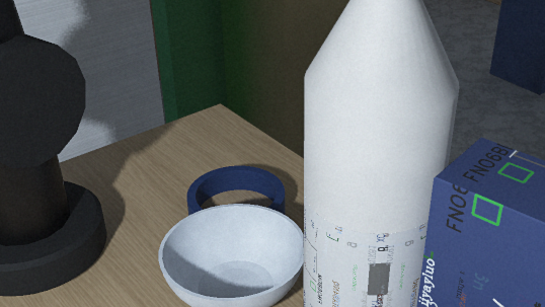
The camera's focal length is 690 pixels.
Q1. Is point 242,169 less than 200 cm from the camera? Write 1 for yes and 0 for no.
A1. 1

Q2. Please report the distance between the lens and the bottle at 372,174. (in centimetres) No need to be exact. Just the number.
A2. 37

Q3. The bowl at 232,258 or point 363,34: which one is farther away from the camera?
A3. bowl at 232,258

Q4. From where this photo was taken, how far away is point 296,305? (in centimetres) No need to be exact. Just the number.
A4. 56

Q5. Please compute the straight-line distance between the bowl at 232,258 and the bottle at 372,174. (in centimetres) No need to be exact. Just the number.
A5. 26

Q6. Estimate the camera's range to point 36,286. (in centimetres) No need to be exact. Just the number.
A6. 58

